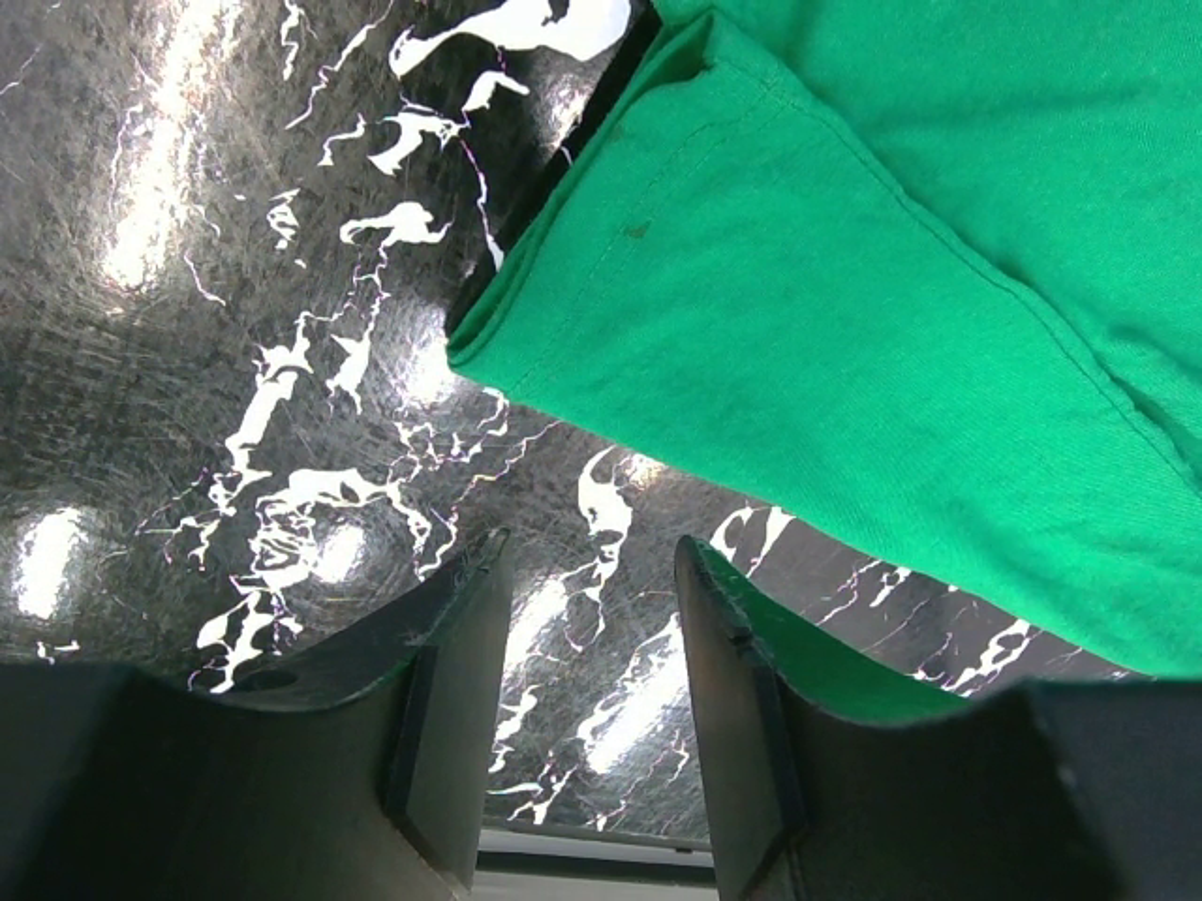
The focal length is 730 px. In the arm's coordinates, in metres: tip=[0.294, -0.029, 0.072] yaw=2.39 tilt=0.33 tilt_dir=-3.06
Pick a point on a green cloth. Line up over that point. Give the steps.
Green cloth: at (866, 261)
Where the gripper would land: (549, 408)
Offset right in the image ≈ 0.085 m
Offset up in the image ≈ 0.033 m
Image right, in the arm's axes = (cos(yaw), sin(yaw)) = (cos(2.39), sin(2.39)) = (-0.731, 0.683)
Image up, in the arm's axes = (-sin(yaw), cos(yaw)) = (-0.683, -0.731)
Move = offset right × image right + offset up × image up = 0.085 × (-0.731, 0.683) + 0.033 × (-0.683, -0.731) = (-0.085, 0.034) m
New position = tip + move = (0.294, -0.029) + (-0.085, 0.034) = (0.209, 0.005) m
Length of the move = √((-0.085)² + 0.034²) = 0.092 m
Already lined up (within 0.02 m)? 0.092 ≥ 0.02, so no
